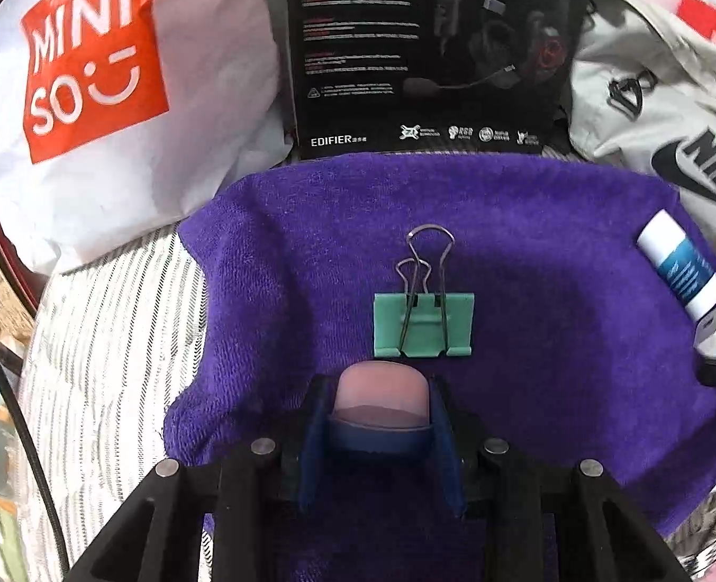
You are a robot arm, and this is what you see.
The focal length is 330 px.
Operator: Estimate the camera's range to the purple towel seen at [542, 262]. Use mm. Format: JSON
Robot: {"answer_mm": 162}
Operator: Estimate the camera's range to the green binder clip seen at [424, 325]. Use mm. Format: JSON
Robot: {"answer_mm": 128}
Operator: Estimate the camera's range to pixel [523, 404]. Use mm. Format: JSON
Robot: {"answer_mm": 119}
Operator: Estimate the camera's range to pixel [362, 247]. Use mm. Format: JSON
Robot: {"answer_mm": 163}
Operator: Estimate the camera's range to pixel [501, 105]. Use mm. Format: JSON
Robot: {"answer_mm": 198}
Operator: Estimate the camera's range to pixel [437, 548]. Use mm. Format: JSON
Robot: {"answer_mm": 87}
